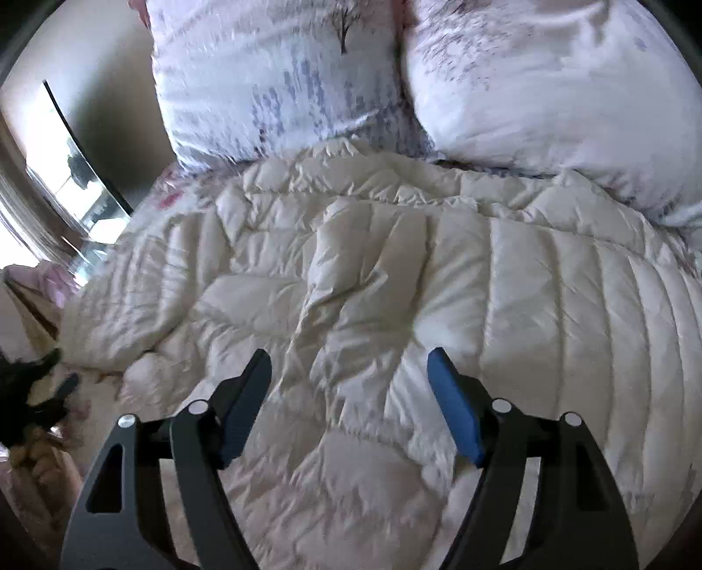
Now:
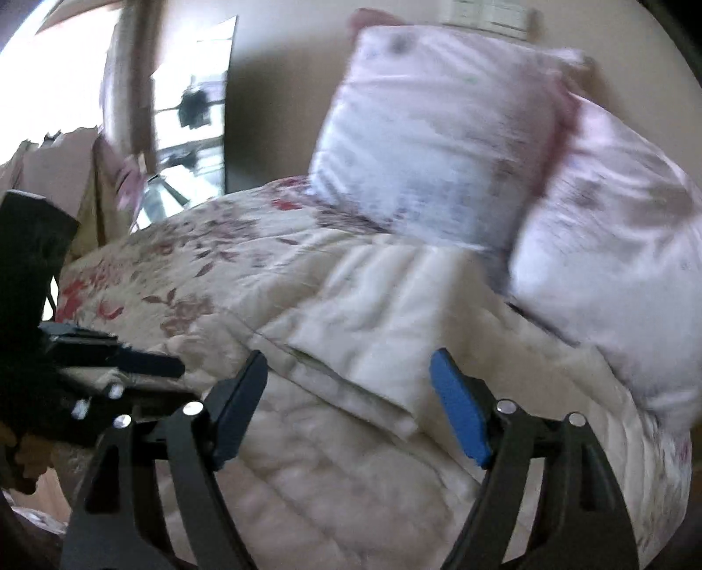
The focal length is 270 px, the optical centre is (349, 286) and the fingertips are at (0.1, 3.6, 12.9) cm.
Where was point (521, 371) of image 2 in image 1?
[481, 247]
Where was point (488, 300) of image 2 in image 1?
[404, 173]
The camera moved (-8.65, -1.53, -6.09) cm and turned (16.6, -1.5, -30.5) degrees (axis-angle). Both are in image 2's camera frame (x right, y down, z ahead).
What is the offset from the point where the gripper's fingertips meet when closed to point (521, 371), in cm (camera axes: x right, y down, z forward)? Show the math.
Same point in image 1: (481, 247)
Lens distortion: too large to triangulate
Estimated depth ~ 19.5 cm
Right of the camera ~ 15.3 cm
Down from the camera ~ 7.5 cm
Offset = (right, down, depth) - fingertips = (15.3, 7.5, 19.5) - (0.1, 3.6, 12.9) = (15.2, 3.9, 6.6) cm
Between the fingers? no
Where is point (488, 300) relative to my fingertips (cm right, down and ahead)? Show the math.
Same point in image 1: (404, 173)
Lens distortion: too large to triangulate
Estimated depth ~ 29.2 cm
Right of the camera ~ 16.7 cm
Down from the camera ~ 1.7 cm
Offset = (right, down, depth) - fingertips = (16.7, 1.7, 29.2) - (0.1, 3.6, 12.9) = (16.6, -1.9, 16.3) cm
Between the fingers? no
